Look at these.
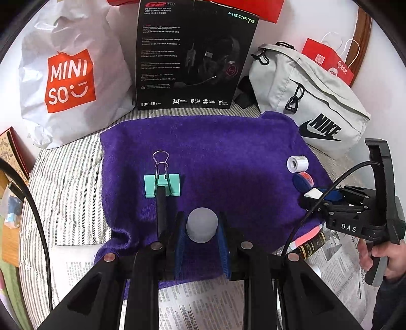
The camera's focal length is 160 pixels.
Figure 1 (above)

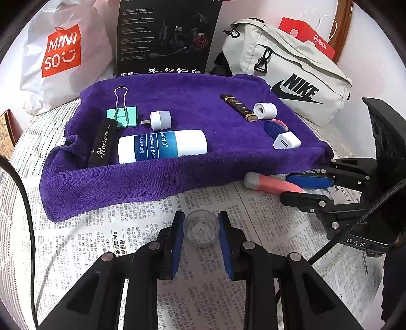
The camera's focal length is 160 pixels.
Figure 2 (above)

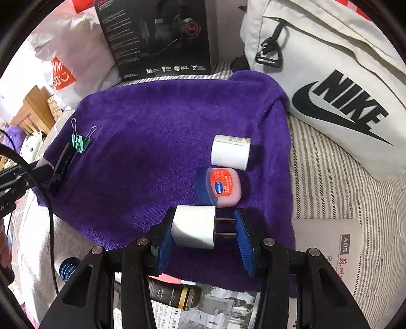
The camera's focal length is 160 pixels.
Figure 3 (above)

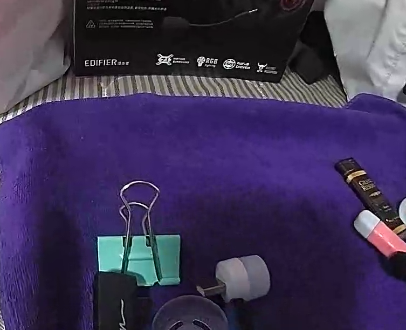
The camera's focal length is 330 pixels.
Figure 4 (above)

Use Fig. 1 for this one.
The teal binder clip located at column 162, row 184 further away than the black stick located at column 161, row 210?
yes
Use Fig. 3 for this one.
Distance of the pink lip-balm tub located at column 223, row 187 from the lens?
Looks like 0.120 m.
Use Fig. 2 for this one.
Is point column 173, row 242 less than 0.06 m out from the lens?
no
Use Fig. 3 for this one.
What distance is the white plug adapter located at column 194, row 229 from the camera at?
Somewhere near 0.099 m.
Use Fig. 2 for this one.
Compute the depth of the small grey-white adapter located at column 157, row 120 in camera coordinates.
Close to 0.164 m.
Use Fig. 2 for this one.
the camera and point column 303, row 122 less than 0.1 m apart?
no
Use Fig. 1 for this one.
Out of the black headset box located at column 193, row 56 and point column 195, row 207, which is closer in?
The closer one is point column 195, row 207.
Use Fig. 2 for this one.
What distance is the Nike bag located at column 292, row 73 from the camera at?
Roughly 0.248 m from the viewpoint.
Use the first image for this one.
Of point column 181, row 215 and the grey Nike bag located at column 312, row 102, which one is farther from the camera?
The grey Nike bag located at column 312, row 102 lies farther out.
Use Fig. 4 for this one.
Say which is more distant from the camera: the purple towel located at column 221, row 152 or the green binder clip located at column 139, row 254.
The purple towel, by depth.
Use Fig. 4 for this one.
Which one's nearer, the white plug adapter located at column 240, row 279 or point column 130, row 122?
The white plug adapter located at column 240, row 279 is closer to the camera.
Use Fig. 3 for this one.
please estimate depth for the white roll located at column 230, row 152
Estimated at 0.128 m.
